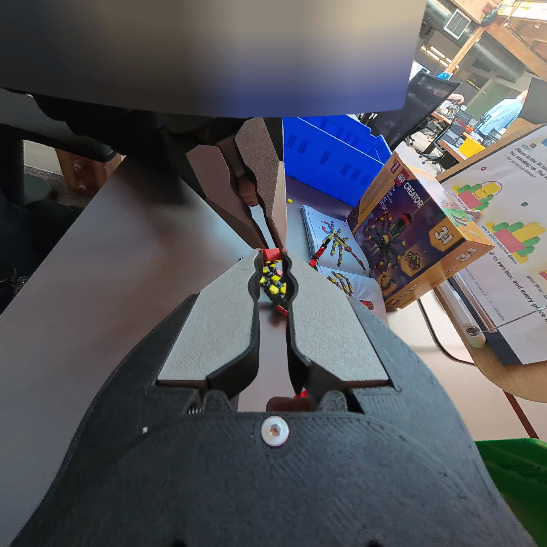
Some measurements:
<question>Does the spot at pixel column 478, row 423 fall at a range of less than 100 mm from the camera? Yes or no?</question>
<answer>no</answer>
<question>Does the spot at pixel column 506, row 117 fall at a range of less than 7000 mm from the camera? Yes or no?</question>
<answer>yes</answer>
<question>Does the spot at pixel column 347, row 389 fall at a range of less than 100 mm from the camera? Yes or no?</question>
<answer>yes</answer>
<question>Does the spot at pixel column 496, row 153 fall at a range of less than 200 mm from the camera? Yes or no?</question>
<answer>no</answer>
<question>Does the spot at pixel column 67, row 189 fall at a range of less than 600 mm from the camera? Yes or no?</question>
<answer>no</answer>
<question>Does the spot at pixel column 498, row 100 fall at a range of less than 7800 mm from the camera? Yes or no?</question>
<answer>yes</answer>
